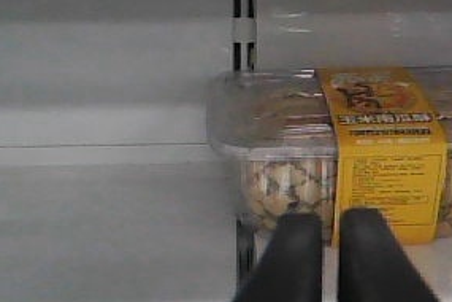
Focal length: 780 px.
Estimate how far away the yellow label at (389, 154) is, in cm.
51.3
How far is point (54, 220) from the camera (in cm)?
58.8
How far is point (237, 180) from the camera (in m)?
0.54
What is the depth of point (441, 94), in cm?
59.3
